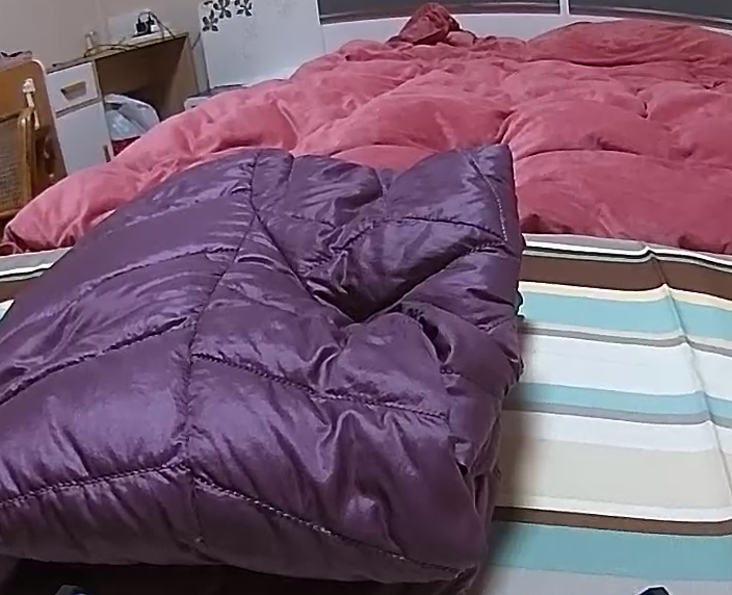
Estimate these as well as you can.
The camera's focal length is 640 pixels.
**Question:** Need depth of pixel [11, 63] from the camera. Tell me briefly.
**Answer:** 7 ft.

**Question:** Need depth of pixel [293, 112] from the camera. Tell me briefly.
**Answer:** 3 ft.

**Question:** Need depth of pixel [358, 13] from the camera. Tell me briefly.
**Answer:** 8 ft.

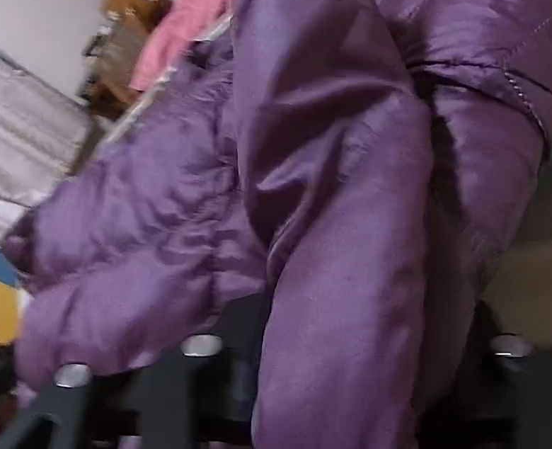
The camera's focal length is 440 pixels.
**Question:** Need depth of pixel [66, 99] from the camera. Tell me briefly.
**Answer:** 7 ft.

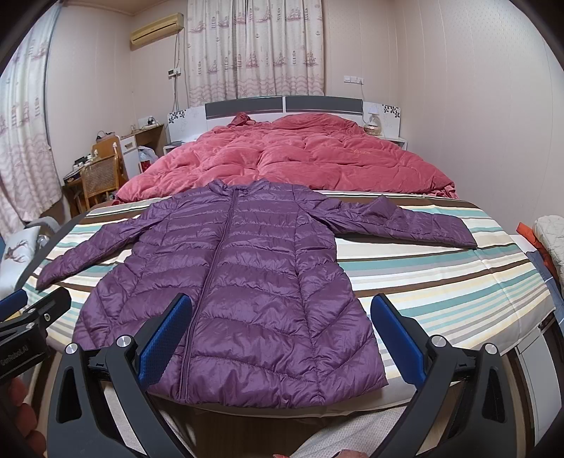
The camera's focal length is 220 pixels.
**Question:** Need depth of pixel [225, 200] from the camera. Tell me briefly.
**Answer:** 2 ft.

